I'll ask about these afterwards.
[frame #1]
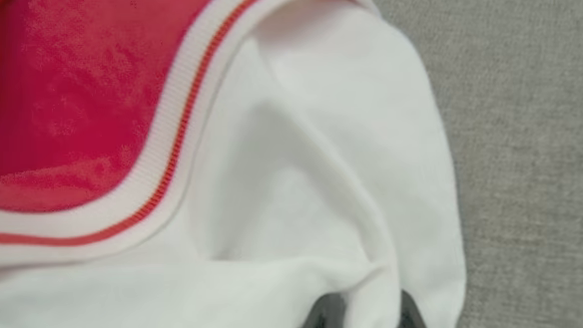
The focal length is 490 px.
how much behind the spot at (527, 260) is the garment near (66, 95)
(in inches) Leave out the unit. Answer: 1.7
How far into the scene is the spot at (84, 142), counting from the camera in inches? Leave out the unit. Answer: 5.3
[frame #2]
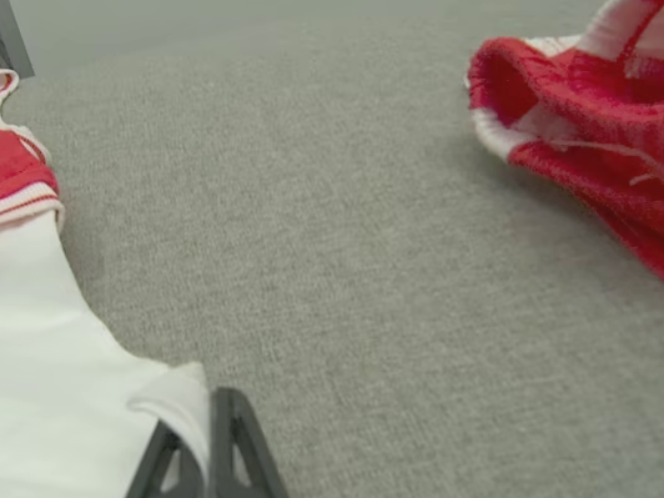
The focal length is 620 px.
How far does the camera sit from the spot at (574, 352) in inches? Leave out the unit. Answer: 5.8
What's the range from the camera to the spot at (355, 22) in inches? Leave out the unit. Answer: 13.1
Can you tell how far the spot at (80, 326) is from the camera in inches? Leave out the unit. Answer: 5.5
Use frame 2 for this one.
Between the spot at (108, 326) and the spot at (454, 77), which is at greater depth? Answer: spot at (454, 77)
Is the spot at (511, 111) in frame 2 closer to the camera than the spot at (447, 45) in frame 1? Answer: no
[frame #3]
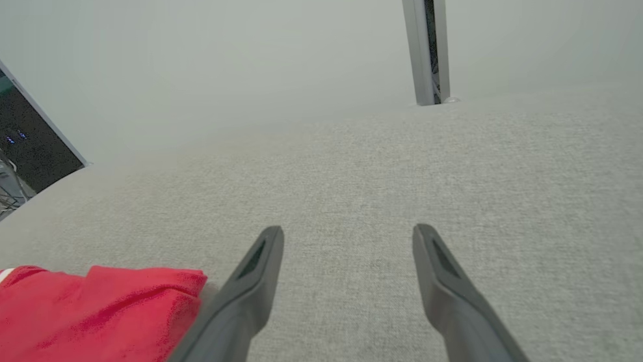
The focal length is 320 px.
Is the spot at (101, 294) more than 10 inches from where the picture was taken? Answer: no
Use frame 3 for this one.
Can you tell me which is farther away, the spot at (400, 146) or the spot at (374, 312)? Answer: spot at (400, 146)
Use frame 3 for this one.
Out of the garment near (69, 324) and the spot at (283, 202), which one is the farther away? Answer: spot at (283, 202)
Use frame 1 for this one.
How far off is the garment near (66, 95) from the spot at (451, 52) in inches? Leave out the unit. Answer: 4.3
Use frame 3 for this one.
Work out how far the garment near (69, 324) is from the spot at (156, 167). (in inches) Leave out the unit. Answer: 11.8
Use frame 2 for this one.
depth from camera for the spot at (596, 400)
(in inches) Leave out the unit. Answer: 5.4
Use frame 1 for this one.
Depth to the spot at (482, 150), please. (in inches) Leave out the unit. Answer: 4.8
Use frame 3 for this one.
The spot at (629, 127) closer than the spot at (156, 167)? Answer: yes
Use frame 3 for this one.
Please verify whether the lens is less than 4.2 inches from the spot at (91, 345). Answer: no
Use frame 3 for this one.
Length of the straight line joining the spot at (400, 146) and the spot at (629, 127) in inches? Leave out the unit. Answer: 6.7
